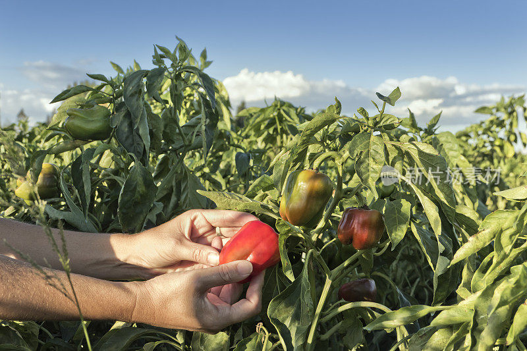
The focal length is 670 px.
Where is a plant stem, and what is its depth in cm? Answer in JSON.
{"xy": [354, 306], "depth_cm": 85.2}
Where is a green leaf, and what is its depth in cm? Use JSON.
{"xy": [294, 309], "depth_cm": 84.5}
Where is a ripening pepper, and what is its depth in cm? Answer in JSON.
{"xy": [252, 247], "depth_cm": 91.2}
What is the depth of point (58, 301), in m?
0.856
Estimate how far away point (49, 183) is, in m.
1.147
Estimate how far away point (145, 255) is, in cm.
107.0
